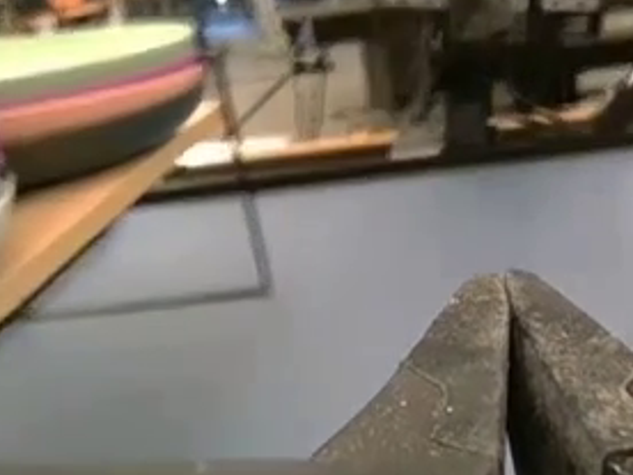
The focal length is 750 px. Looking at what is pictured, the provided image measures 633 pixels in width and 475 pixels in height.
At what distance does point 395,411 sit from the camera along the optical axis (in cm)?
6.6

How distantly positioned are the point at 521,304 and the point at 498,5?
0.460 m

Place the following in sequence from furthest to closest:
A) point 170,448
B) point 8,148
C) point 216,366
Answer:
point 216,366 > point 170,448 > point 8,148

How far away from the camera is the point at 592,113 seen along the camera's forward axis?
74.3 cm

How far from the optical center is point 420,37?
696 mm

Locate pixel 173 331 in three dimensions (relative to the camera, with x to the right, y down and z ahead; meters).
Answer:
(-0.094, 0.063, 0.535)

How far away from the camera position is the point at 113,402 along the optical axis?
46.6 cm

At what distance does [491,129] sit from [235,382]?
411 mm

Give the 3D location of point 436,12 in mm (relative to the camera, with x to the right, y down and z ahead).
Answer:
(91, -171, 547)

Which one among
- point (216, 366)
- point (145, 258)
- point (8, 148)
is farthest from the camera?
point (145, 258)

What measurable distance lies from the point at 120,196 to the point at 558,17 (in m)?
0.373

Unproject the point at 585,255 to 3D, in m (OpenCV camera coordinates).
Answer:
(0.189, 0.014, 0.501)

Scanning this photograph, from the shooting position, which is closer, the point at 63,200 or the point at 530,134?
the point at 63,200

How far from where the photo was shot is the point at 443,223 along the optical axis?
0.608 m

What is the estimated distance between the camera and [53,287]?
649 mm

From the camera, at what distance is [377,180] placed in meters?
0.749

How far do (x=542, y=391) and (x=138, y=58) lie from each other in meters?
0.325

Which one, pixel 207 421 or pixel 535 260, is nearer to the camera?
pixel 207 421

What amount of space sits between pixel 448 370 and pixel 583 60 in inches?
41.05

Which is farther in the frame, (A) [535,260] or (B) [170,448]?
(A) [535,260]

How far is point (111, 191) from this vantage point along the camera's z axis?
1.180 ft

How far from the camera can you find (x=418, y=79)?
2.441 ft

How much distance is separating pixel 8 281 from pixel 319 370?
0.207 m
